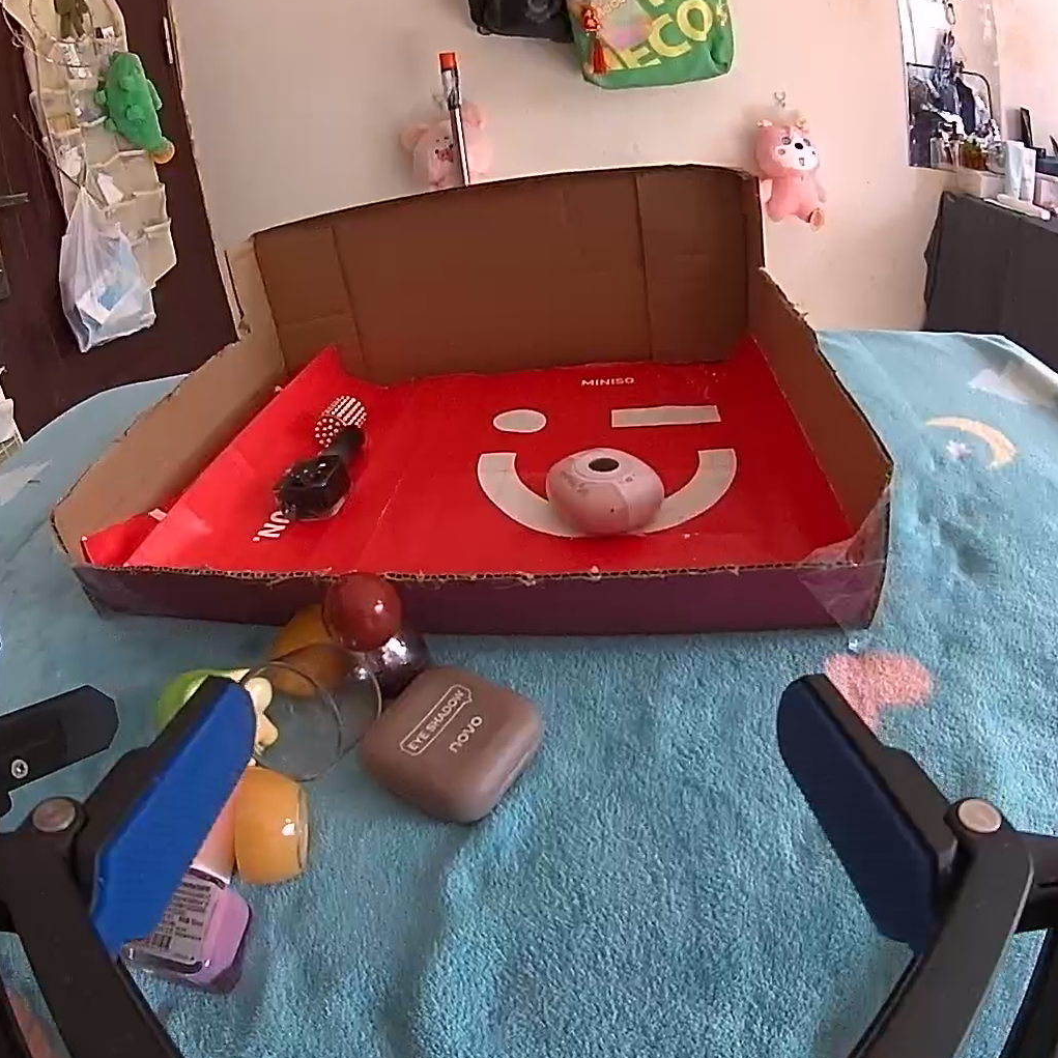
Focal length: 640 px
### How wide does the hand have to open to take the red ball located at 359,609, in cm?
2.6

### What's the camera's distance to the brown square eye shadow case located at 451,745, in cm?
18.0

